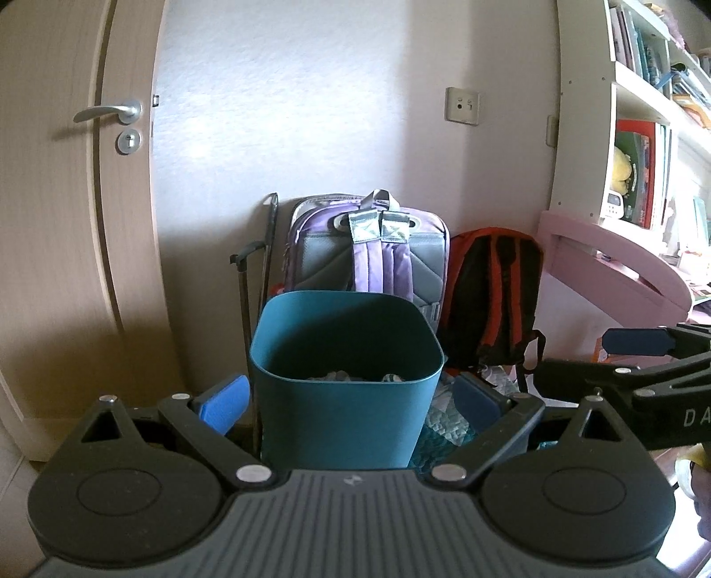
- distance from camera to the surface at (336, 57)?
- ~0.589 metres.
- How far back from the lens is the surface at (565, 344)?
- ~0.975 metres.
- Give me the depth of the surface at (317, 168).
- ~0.693 metres.
